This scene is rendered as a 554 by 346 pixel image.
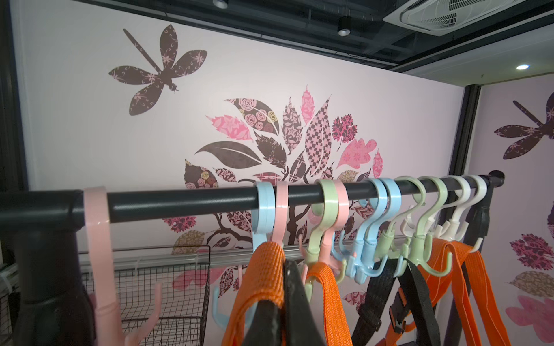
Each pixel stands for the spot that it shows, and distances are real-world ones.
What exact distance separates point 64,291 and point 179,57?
45.0 cm

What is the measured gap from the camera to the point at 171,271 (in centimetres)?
50.0

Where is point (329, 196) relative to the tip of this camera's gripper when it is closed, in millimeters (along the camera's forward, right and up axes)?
(84, 47, 24)

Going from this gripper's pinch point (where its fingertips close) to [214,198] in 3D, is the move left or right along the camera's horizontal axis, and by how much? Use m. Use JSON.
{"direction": "left", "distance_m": 0.047}

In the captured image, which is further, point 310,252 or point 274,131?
point 274,131

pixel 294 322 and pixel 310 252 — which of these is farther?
pixel 310 252

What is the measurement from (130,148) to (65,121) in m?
0.12

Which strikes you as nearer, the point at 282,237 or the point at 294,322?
the point at 294,322

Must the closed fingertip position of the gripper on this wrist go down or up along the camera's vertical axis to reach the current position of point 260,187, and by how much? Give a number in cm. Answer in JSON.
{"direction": "up", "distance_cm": 3.4}

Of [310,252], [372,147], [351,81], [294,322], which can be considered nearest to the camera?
[294,322]

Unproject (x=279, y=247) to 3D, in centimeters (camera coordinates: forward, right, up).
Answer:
(9.8, 0.0, -3.9)

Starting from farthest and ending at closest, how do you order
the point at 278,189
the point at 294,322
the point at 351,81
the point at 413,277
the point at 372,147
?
the point at 372,147, the point at 351,81, the point at 413,277, the point at 278,189, the point at 294,322

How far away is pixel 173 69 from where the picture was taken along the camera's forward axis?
0.44 meters

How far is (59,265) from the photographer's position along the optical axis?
109mm

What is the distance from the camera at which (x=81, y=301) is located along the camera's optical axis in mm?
119

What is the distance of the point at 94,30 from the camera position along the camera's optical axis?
38.8cm

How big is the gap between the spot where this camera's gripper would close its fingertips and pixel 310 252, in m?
0.14

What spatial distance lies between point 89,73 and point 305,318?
0.57 meters

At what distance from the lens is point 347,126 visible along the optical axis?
573mm

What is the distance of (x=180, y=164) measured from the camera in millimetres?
479

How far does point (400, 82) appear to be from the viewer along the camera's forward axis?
1.937 feet

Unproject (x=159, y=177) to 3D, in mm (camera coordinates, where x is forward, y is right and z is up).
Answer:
(471, -290, -25)

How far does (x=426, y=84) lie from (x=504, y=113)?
26.1 cm

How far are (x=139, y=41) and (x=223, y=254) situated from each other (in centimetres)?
51.4

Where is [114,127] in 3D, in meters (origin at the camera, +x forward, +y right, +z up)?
(0.427, -0.362, 0.080)

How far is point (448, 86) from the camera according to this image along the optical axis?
63.7cm

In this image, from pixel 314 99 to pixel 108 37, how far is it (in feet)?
1.55
